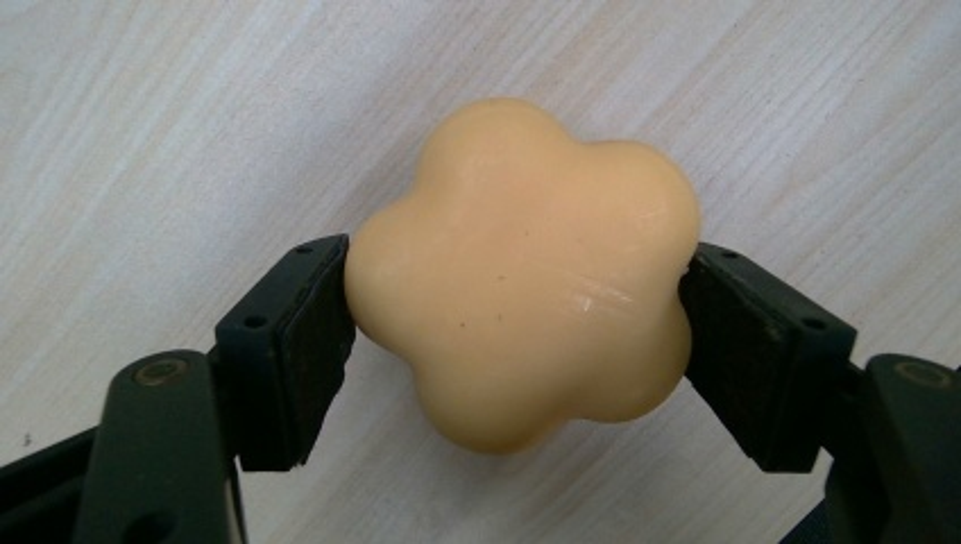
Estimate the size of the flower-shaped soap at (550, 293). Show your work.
Actual size: about 5.9 cm
Edges: (363, 226), (689, 343)
Size in the image = sqrt((689 - 363)^2 + (343 - 226)^2) = 346 px
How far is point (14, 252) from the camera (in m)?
0.128
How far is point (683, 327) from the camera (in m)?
0.083
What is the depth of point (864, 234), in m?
0.127
